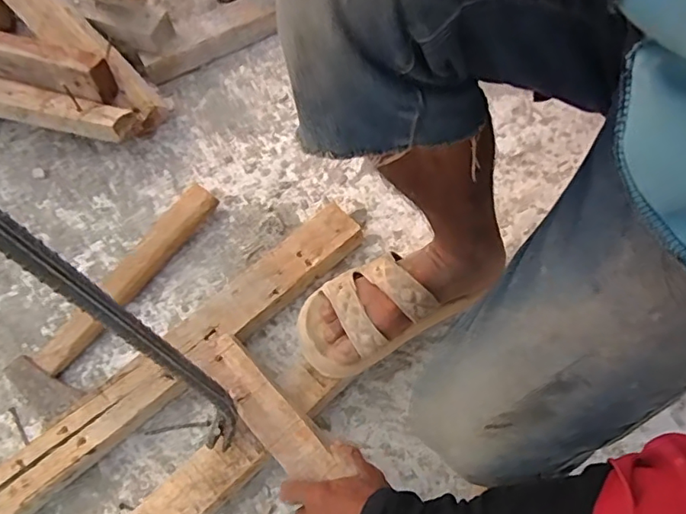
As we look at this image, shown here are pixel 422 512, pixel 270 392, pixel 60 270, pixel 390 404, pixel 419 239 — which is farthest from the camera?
pixel 419 239

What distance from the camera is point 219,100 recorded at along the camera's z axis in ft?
2.765

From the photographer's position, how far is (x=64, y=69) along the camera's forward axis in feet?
2.398

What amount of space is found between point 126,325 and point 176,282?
0.314 metres

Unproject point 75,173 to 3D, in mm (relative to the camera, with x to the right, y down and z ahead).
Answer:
(-379, -111, 794)

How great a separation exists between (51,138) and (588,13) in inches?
29.41

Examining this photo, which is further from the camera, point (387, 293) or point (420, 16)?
point (387, 293)

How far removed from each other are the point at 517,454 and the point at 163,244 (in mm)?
500

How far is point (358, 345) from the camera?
55.9 cm

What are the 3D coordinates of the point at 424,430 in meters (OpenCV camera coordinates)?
(0.065, 0.140, 0.408)

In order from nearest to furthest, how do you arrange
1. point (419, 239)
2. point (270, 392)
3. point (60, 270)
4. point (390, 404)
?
point (60, 270)
point (270, 392)
point (390, 404)
point (419, 239)

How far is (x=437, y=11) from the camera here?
0.914ft

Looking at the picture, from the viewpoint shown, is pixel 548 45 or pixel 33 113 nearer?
pixel 548 45

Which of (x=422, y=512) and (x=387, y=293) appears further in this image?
(x=387, y=293)

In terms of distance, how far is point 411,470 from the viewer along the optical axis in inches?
22.25

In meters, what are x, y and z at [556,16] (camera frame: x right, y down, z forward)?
(0.127, -0.140, 0.336)

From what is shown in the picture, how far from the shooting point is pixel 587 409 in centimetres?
36.1

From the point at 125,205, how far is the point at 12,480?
14.71 inches

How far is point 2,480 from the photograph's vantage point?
0.553m

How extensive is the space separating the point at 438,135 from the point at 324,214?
0.302 meters

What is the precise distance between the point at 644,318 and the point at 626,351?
2.5 centimetres

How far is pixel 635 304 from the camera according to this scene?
361mm

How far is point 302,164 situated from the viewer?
0.767 m
